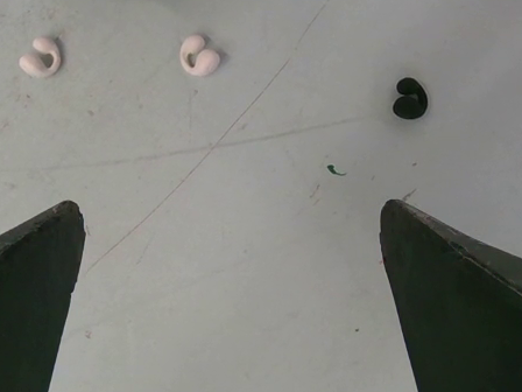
the pale pink-white earbud at (x=40, y=69) horizontal side vs hand: left
the black earbud at (x=410, y=106) left/right of gripper: right
camera range to the black earbud at (x=410, y=106): 32cm
fingertips to the pale pink-white earbud at (x=40, y=69) along approach axis: 17cm
